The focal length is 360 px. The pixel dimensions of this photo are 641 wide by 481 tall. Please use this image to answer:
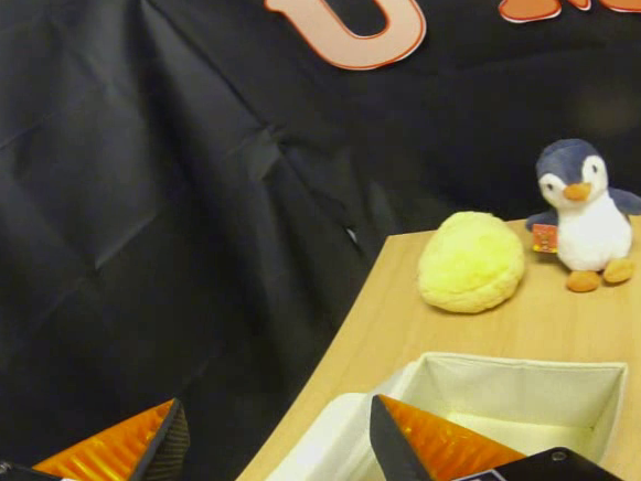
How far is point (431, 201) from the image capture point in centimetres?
87.4

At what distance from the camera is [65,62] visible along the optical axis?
25.24 inches

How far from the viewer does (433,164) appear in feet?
2.63

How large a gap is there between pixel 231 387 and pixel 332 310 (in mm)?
405

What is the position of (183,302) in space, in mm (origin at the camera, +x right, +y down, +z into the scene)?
(-311, 163, 774)

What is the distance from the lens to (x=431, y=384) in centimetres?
31.7

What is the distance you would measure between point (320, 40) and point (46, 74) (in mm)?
670

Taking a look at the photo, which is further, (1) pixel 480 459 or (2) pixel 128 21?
(2) pixel 128 21

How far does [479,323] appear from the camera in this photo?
0.49 meters

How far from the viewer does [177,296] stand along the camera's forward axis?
2.512 feet

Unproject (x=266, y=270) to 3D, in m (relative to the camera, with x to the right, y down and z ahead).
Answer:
(-0.146, 0.094, 0.969)

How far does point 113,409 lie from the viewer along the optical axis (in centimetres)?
59.9

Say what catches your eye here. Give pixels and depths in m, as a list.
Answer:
- box [526, 397]: 0.261 m

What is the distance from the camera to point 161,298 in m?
0.74

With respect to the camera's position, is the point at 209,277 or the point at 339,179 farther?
the point at 339,179

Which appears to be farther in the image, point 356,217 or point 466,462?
point 356,217

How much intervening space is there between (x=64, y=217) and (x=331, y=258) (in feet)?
2.33

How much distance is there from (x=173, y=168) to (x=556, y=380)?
2.839 ft
